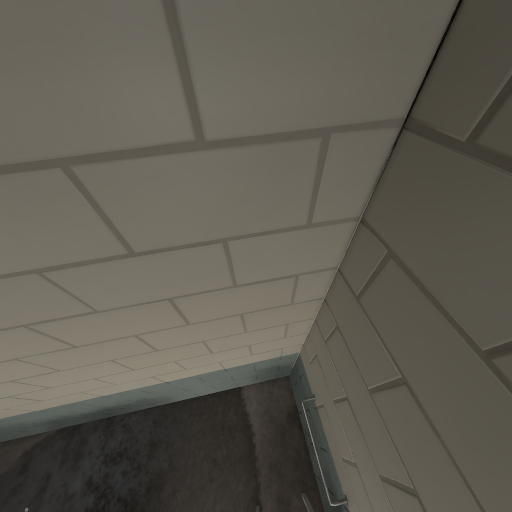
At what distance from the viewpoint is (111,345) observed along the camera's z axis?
82.6 centimetres

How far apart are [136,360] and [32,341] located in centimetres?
44.0

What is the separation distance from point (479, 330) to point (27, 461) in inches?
143.67

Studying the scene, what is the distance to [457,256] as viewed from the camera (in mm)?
313

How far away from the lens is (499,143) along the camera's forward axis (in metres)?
0.244

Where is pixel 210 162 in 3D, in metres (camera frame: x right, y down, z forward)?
(-0.082, -0.169, 0.350)

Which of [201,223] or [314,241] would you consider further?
[314,241]

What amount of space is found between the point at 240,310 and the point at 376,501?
859 mm

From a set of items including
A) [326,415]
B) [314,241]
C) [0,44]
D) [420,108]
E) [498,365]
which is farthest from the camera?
[326,415]

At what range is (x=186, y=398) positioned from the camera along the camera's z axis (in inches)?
85.12

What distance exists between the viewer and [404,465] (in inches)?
20.90

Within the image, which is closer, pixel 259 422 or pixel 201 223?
pixel 201 223

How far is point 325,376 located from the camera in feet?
3.398

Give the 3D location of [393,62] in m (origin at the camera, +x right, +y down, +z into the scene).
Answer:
(0.208, -0.293, 0.293)

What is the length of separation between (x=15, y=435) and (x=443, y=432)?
3442 millimetres

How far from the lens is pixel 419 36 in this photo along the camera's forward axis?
0.276m

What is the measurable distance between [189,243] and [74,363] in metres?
0.944

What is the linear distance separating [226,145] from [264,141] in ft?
0.221

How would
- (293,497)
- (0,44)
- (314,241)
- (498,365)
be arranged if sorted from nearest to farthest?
(0,44), (498,365), (314,241), (293,497)

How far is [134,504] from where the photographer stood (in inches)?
67.83

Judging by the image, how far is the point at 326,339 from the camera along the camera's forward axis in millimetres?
937

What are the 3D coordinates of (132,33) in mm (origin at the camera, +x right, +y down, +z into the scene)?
(-145, -261, 227)

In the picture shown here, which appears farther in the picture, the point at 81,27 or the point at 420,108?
the point at 420,108
